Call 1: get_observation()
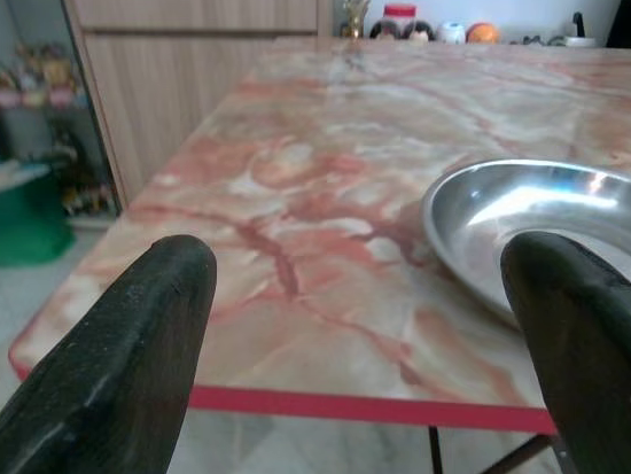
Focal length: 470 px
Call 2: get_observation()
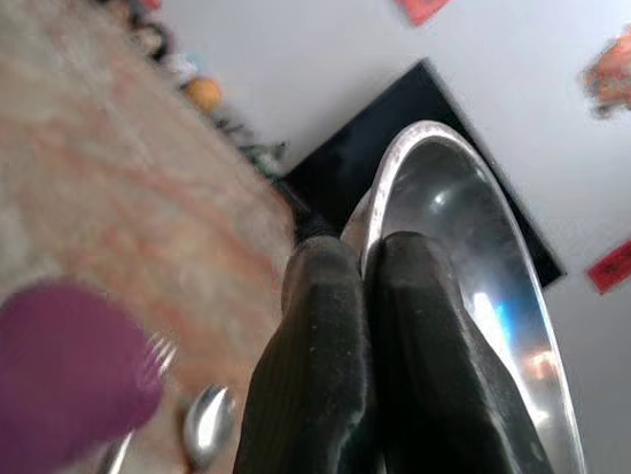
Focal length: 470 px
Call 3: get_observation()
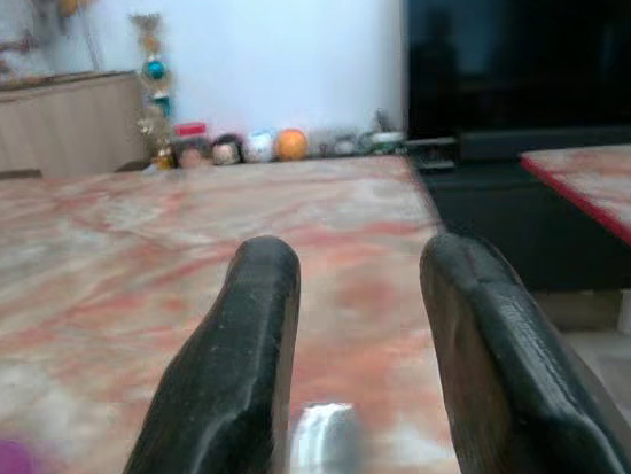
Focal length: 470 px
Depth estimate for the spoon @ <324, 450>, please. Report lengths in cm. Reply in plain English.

23.7 cm, roughly.

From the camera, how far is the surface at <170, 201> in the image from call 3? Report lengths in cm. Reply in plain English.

About 73.0 cm.

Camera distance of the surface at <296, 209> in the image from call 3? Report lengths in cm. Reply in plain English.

Roughly 64.0 cm.

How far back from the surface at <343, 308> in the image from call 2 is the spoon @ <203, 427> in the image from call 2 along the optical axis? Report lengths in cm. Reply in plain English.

By about 22.8 cm.

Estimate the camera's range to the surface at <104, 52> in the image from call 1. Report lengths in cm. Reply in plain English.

I'd say 110.6 cm.

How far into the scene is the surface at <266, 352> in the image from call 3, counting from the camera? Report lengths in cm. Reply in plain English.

It's roughly 6.3 cm from the lens.

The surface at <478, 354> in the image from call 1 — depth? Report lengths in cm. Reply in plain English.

The surface at <478, 354> in the image from call 1 sits about 22.7 cm away.

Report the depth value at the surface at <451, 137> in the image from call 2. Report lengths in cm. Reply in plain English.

It's 16.5 cm away.

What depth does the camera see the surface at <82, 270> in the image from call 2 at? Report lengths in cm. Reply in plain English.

31.1 cm or so.

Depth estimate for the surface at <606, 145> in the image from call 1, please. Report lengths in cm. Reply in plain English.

Around 46.4 cm.

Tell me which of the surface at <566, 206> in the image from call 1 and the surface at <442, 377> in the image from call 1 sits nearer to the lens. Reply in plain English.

Closer: the surface at <442, 377> in the image from call 1

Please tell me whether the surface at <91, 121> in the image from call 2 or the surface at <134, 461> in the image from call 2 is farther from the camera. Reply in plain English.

The surface at <91, 121> in the image from call 2 is the more distant one.

